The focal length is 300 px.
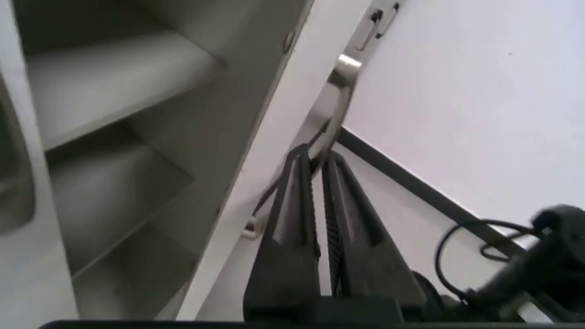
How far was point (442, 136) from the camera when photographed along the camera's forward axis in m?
0.980

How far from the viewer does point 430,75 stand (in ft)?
2.975
